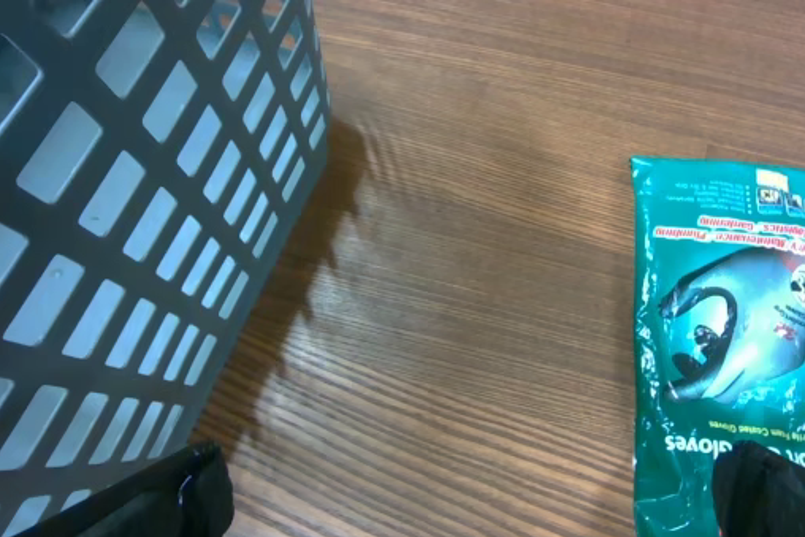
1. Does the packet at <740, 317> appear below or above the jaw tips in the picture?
above
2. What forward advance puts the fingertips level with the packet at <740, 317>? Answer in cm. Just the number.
19.5
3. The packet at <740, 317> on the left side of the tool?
no
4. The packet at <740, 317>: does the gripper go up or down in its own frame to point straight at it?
down
